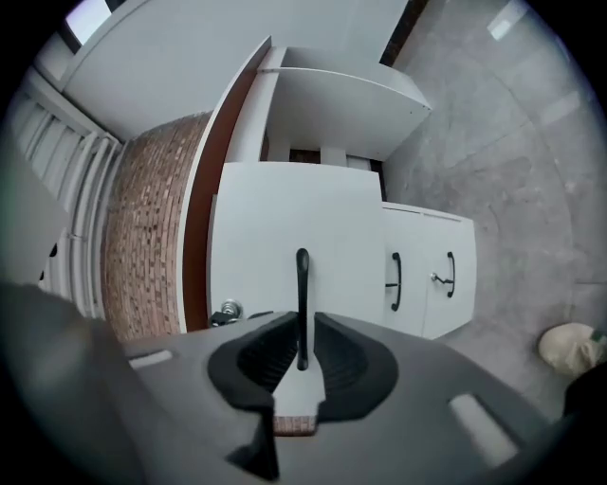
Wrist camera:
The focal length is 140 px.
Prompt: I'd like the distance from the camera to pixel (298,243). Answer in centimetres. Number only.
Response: 13.4

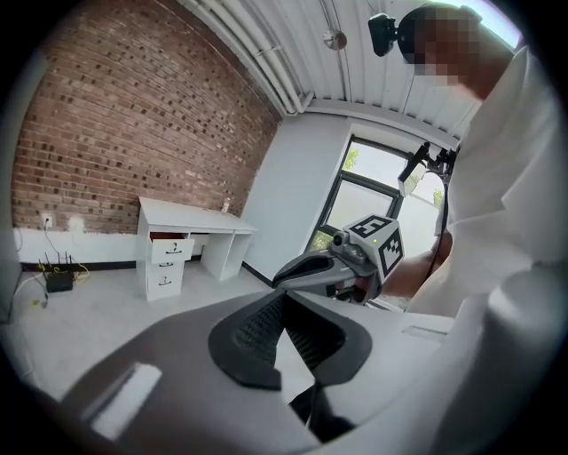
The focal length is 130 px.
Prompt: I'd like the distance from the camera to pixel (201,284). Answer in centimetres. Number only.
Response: 130.2

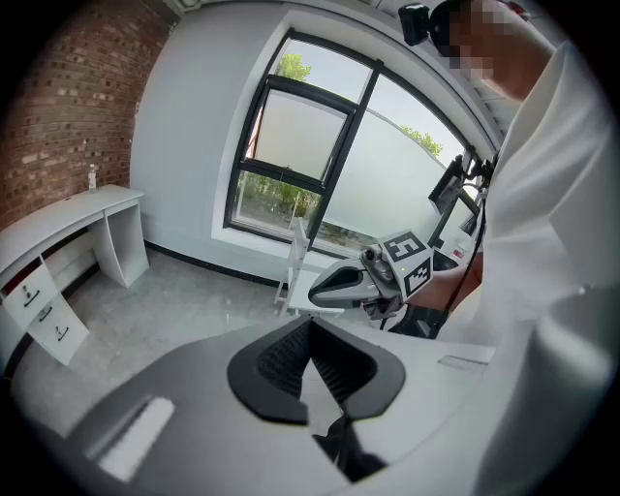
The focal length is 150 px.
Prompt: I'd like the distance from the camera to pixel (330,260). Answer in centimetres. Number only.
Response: 166.1

